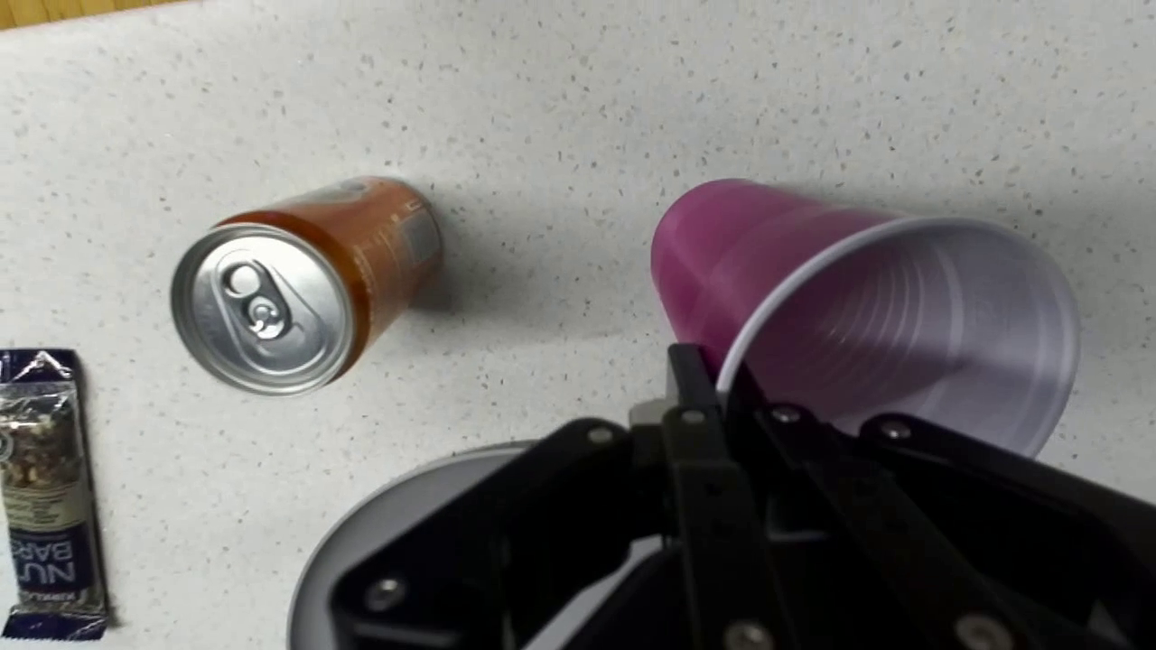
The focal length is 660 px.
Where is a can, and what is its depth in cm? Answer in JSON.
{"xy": [302, 273], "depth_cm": 19.0}
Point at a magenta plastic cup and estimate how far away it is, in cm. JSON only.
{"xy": [885, 312], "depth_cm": 18.8}
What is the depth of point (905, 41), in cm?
26.1
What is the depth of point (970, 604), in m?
0.074
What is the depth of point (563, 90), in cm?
27.0
